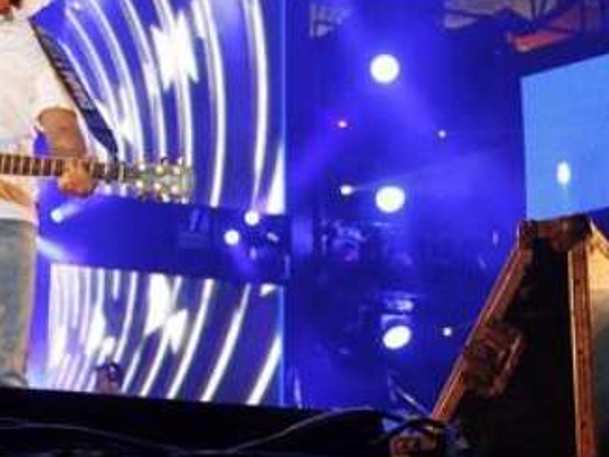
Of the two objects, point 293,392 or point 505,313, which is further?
point 293,392

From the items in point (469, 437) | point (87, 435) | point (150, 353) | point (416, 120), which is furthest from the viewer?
point (416, 120)

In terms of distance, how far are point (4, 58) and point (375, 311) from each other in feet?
23.9

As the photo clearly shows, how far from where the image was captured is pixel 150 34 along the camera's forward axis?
1117cm

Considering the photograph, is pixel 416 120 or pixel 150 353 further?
pixel 416 120

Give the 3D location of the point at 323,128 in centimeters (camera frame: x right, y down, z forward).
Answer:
(17, -91, 1203)

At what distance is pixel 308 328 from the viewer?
38.2 feet

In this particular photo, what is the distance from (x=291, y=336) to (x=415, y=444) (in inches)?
369

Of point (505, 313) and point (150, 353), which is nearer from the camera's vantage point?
point (505, 313)

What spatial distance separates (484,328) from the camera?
2.98 m

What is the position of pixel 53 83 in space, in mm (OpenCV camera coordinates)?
(-947, -548, 4971)

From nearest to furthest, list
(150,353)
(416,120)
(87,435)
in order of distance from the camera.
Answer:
(87,435) → (150,353) → (416,120)

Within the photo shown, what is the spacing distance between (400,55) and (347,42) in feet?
1.83

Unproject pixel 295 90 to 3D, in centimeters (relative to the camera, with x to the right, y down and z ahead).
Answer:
(-8, -123, 1185)

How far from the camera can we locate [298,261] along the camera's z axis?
11580 millimetres

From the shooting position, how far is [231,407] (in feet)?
5.85

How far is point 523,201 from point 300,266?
232 centimetres

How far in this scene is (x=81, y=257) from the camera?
34.9 ft

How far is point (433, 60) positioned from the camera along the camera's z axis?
1284 centimetres

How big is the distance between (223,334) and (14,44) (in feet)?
21.2

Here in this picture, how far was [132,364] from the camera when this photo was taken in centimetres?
1057

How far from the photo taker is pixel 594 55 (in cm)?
1161

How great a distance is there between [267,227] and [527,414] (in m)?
8.53
